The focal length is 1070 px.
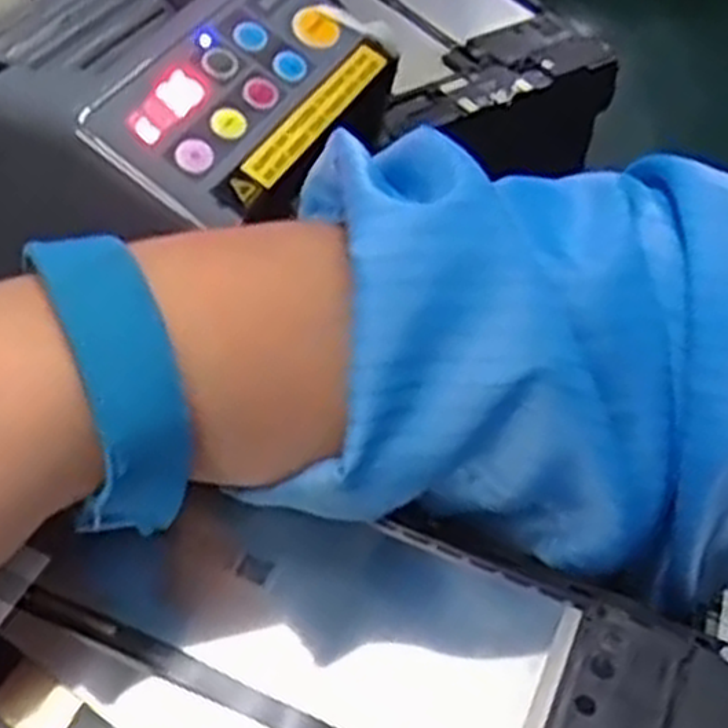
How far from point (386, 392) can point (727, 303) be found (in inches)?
3.31

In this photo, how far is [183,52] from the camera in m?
0.29

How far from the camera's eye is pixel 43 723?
0.22 metres

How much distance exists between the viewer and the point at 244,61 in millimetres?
295

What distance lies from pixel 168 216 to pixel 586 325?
0.11 m

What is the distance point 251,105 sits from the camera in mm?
287

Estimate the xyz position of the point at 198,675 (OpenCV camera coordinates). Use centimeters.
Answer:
(-3.6, 6.7, 22.8)

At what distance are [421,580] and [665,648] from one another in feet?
0.20

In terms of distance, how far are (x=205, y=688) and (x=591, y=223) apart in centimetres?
13.6

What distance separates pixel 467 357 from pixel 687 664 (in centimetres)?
8.7

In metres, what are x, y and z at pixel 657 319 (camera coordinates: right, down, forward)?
(0.067, -0.010, 0.250)

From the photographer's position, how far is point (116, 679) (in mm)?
224

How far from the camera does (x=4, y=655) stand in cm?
22.6

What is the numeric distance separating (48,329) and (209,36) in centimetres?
12.7

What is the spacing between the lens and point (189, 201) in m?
0.27

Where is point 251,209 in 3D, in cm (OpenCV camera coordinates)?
(-2.9, -3.9, 27.2)

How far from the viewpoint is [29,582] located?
0.784 feet

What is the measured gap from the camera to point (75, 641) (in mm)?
229
